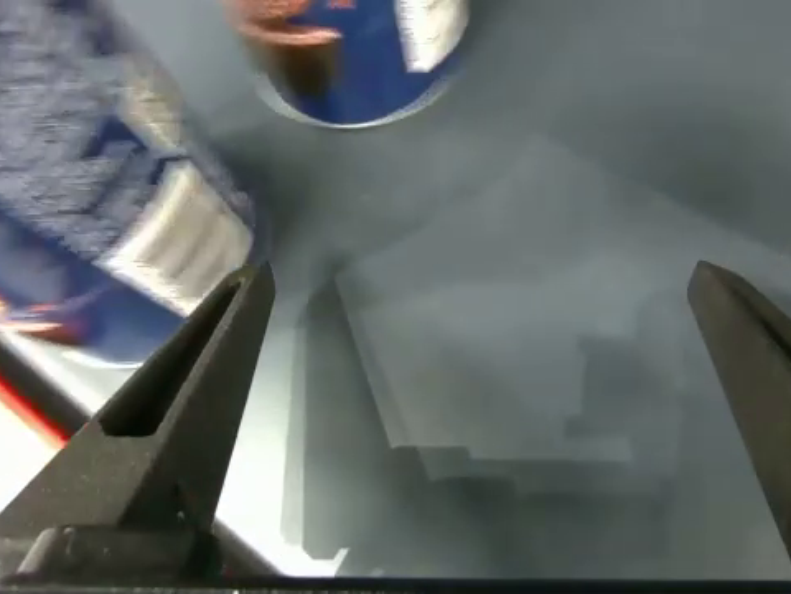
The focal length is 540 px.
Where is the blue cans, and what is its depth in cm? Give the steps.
Location: (351, 66)
Edge pixels: (256, 64), (452, 64)
Size in the image = 452 - 256 = 196 px
True size: about 5.6 cm
Depth = focal length * true size / size in the image = 540 * 5.6 / 196 = 15.4 cm
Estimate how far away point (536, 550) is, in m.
0.119
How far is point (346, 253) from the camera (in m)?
0.152
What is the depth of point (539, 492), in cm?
12.3
